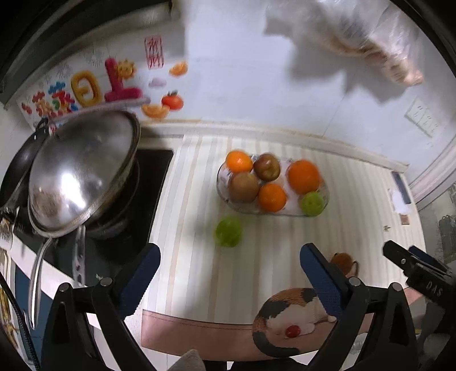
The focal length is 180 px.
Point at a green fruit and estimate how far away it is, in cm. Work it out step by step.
Pixel: (228, 231)
Edges: (228, 216), (228, 247)
Apparent span = 247 − 216 = 31 px
Actual span ≈ 5.8 cm
Depth = focal length × actual span / apparent span = 180 × 5.8 / 31 = 33.7 cm
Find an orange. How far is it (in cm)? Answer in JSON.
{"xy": [271, 196], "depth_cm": 34.4}
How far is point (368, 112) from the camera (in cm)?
34.2
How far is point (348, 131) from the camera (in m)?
0.43
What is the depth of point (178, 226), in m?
0.36
